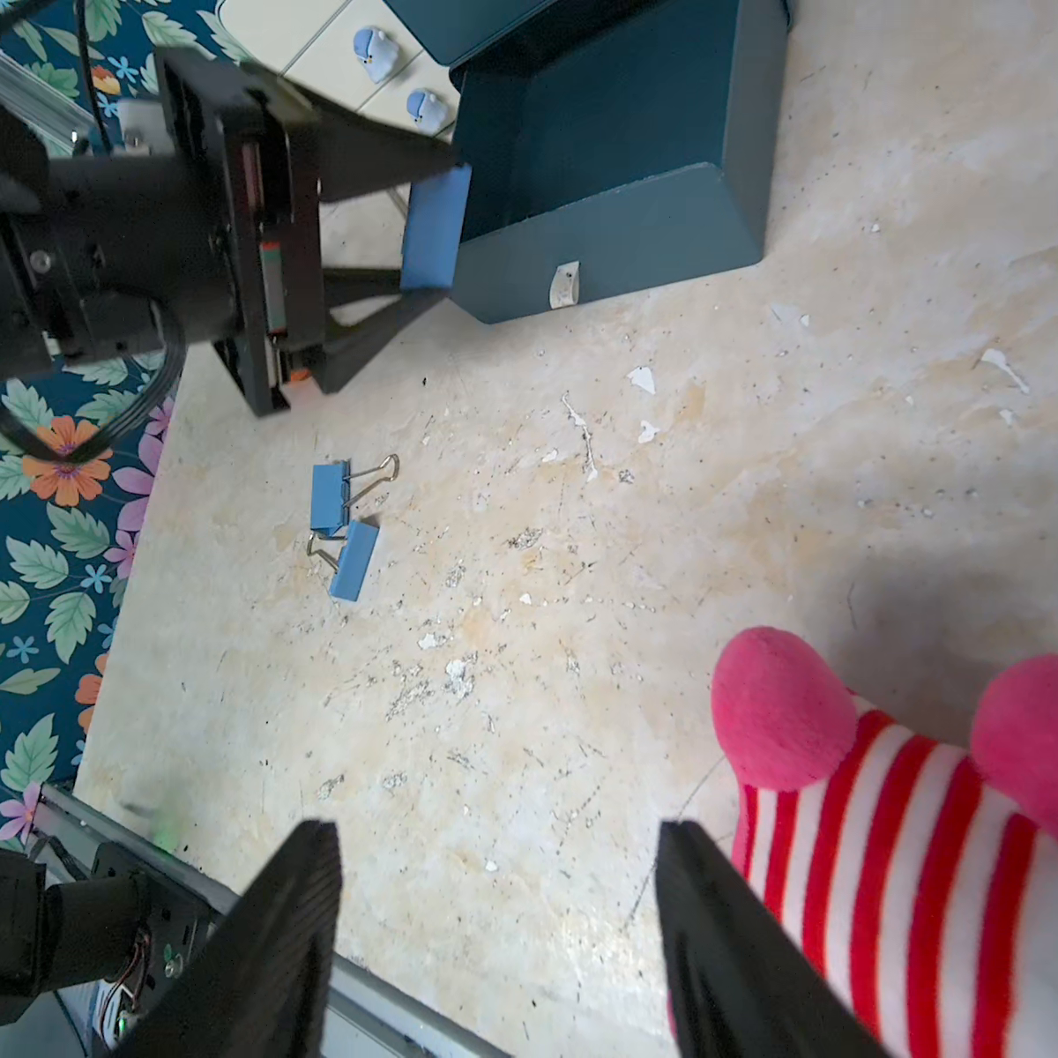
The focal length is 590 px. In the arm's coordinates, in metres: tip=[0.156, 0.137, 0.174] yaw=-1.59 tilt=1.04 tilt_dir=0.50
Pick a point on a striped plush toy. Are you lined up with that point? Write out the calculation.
Striped plush toy: at (998, 931)
Going straight down, the gripper lands at: (742, 816)
Error right in the image: about 0.056 m
Error up in the image: about -0.018 m
Image right, in the arm's axes = (cos(yaw), sin(yaw)) = (cos(-1.59), sin(-1.59)) = (-0.019, -1.000)
Image up, in the arm's axes = (-sin(yaw), cos(yaw)) = (1.000, -0.019)
Move = error right * image right + error up * image up = 0.056 * (-0.019, -1.000) + (-0.018) * (1.000, -0.019) = (-0.019, -0.056) m
New position = tip + move = (0.156, 0.137) + (-0.019, -0.056) = (0.137, 0.081) m
Length of the move = sqrt((-0.019)^2 + (-0.056)^2) = 0.059 m
Lined up (within 0.02 m)? 0.059 >= 0.02, so no
